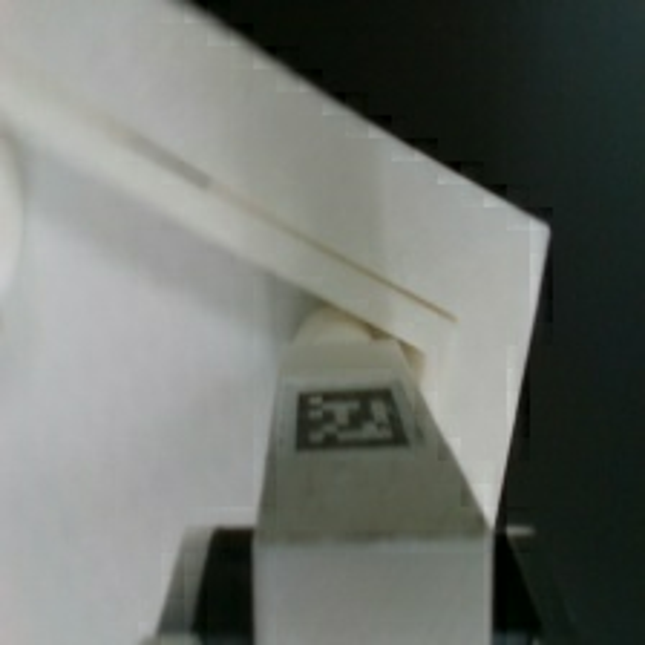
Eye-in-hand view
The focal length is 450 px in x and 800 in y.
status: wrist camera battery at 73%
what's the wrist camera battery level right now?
the wrist camera battery is at 73%.

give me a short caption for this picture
gripper finger at a white panel's corner

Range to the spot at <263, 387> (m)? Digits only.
0.144

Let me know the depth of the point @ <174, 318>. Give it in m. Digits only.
0.140

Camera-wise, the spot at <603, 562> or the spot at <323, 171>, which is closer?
spot at <323, 171>

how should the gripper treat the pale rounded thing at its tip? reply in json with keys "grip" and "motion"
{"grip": "gentle but steady", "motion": "move slowly and avoid scraping the nearby white edge"}

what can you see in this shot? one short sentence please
there's a gripper finger with a square black and white code on it, a pale rounded piece at its tip, and a white panel with a raised strip against a dark background.

